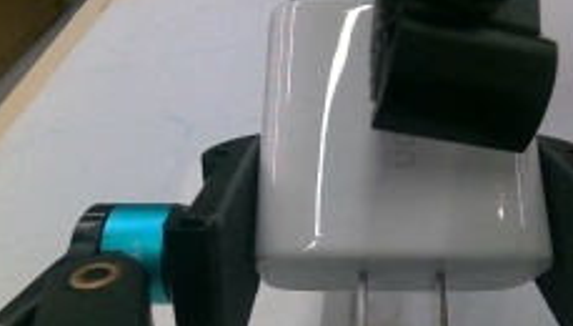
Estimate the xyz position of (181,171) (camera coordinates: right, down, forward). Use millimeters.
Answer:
(-64, 6, 346)

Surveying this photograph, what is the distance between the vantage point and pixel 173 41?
0.471 metres

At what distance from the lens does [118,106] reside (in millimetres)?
434

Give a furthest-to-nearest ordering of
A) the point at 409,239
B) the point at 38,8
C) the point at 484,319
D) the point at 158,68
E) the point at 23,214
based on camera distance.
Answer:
the point at 38,8, the point at 158,68, the point at 23,214, the point at 484,319, the point at 409,239

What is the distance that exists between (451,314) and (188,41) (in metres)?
0.330

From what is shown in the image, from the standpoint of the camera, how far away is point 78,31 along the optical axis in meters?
0.573

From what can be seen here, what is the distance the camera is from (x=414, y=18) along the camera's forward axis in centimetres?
9.1

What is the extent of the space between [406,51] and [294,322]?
0.462ft

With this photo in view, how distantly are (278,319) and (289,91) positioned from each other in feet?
0.461

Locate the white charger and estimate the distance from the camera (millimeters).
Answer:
[396,174], 80 millimeters

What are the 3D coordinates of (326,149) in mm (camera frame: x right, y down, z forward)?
(6, -2, 84)

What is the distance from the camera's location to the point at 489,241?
0.251 feet

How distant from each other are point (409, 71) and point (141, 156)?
30.9cm

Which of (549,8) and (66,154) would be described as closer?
(549,8)

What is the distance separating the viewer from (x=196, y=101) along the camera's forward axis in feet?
1.290

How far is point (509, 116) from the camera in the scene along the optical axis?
0.283 ft

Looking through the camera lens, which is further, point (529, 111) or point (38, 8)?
point (38, 8)

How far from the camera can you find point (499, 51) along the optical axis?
0.297 ft
